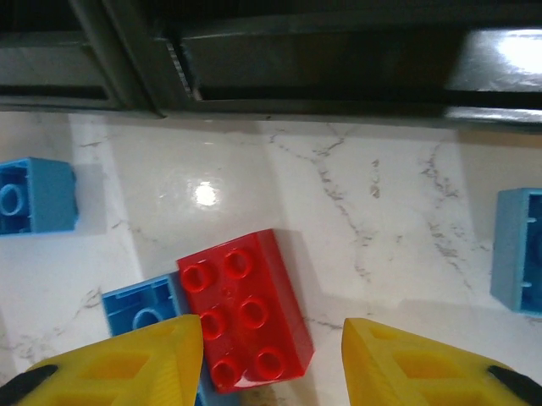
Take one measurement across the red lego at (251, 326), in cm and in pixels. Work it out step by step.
True size: about 4.6 cm
Endpoints: (225, 243), (269, 383)
Size in the image = sqrt((269 - 225)^2 + (383 - 243)^2) = 147 px
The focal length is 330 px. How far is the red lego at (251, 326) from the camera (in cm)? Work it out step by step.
Depth = focal length * true size / size in the image = 330 * 4.6 / 147 = 10.3 cm
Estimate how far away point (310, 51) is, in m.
0.08
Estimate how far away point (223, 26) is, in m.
0.08
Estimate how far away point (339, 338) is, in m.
0.12
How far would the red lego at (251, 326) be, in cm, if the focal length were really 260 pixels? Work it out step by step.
Depth = focal length * true size / size in the image = 260 * 4.6 / 147 = 8.1 cm
